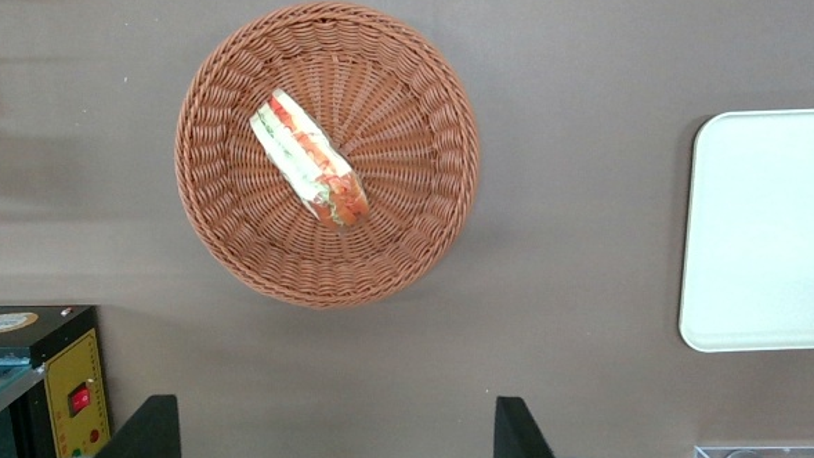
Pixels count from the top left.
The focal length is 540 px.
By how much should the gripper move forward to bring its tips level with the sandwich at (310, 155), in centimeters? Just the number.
31.8
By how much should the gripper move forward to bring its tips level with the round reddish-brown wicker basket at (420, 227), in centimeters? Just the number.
39.9
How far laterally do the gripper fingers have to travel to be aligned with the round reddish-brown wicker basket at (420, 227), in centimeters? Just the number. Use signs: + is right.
5.6
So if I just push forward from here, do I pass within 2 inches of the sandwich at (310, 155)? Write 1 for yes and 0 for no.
0
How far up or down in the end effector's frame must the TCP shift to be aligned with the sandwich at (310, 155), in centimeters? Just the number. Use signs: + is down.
-6.8
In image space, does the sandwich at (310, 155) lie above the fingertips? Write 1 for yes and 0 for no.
1
